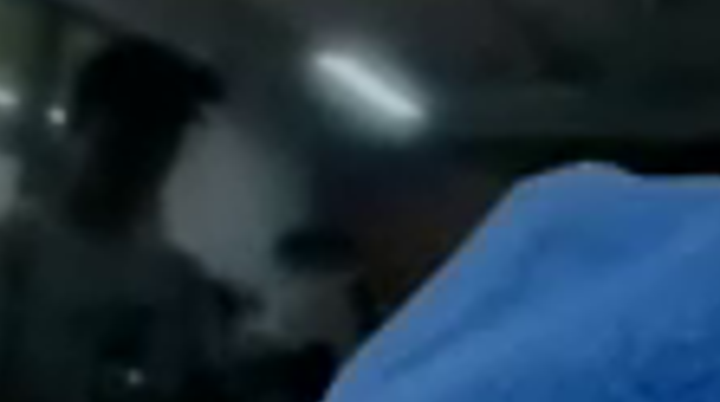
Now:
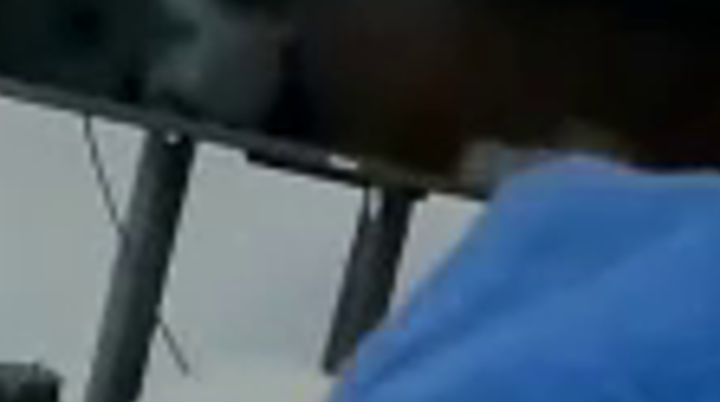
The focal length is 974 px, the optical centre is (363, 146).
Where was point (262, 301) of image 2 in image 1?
out of view
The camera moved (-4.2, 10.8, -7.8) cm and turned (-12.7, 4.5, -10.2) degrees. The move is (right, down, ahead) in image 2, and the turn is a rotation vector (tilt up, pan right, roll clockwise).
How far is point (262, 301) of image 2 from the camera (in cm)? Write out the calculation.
Same point in image 1: out of view, so can't triangulate
Depth by eye: about 131.6 cm
